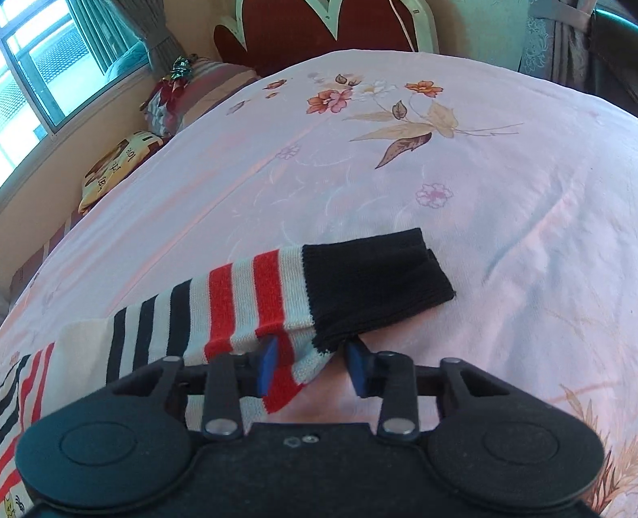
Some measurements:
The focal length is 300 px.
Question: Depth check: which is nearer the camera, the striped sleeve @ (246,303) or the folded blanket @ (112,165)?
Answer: the striped sleeve

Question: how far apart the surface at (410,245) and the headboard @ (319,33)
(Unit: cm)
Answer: about 112.6 cm

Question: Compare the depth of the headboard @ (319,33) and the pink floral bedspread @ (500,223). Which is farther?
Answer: the headboard

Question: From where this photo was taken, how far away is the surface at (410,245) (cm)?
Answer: about 15.2 cm

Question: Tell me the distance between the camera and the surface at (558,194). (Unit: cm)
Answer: about 15.6 cm

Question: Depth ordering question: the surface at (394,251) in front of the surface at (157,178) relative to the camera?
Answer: yep

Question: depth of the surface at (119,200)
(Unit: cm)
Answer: about 34.4 cm

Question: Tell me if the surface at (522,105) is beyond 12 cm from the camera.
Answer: yep

